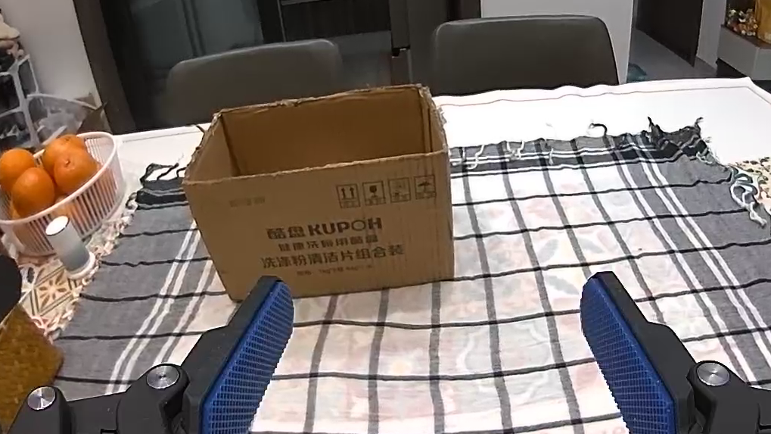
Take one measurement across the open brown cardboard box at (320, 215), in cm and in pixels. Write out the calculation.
Physical size ≈ 20.9 cm
Edge pixels: (308, 97), (329, 295)
Size in the image = √((329 − 308)² + (295 − 97)²) = 199 px
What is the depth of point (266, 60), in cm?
81.5
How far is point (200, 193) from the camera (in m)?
0.361
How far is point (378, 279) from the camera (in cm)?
43.9
